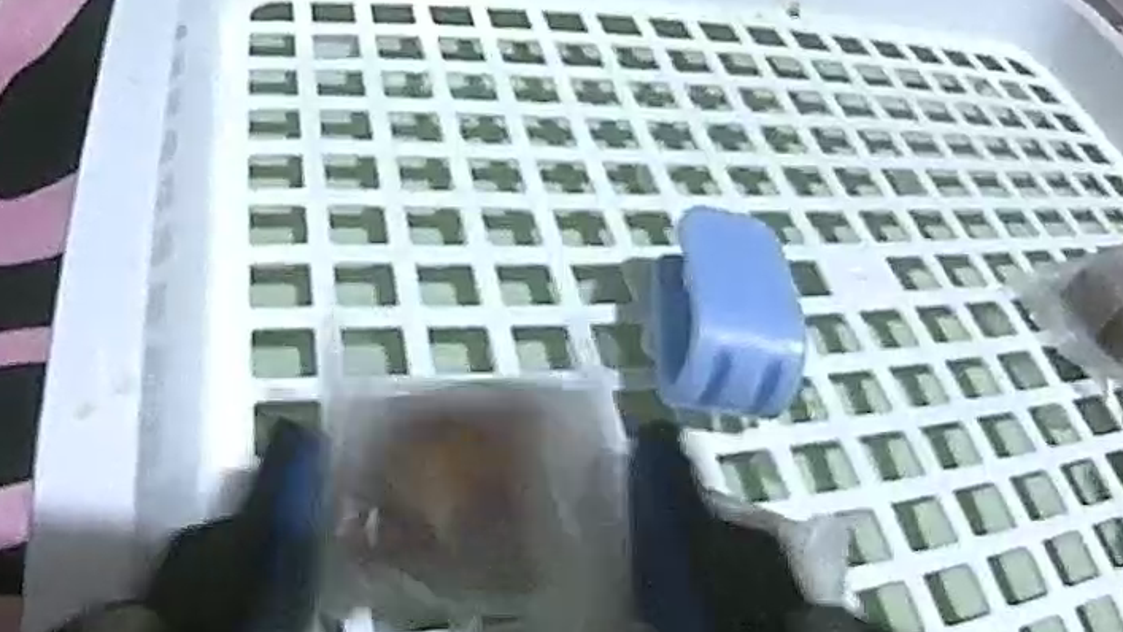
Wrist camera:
The blue clip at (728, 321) stays put; if you carried the white slotted tray at (402, 119) there, would you move it right or left across the image?
Answer: right
Please say whether the blue clip is too wide for gripper fingers that open to 11 mm.
Answer: yes
Determine whether the blue clip is down or up from the white slotted tray at (402, 119) in the image.
Answer: down
